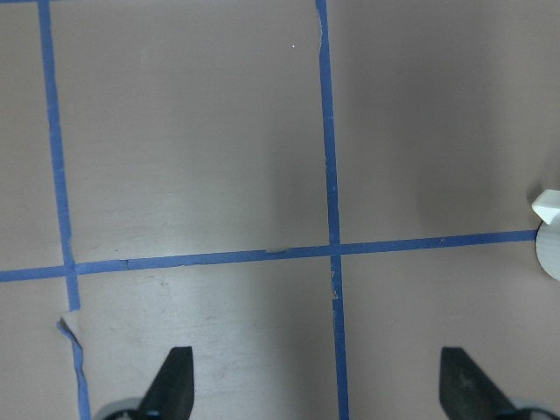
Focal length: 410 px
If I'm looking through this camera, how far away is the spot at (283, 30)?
35.9 centimeters

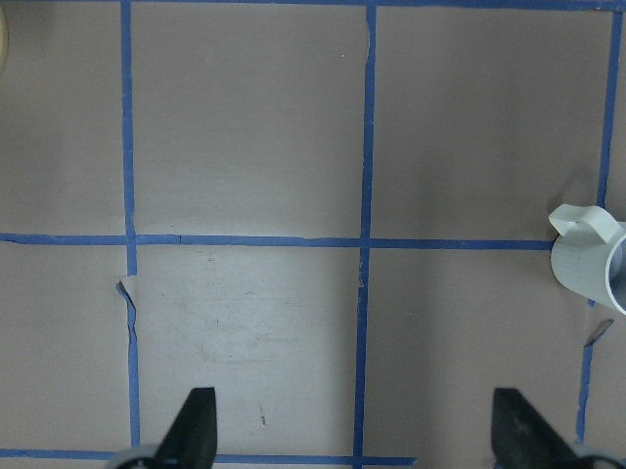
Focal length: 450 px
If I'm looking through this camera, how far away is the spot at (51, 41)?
44.2 centimeters

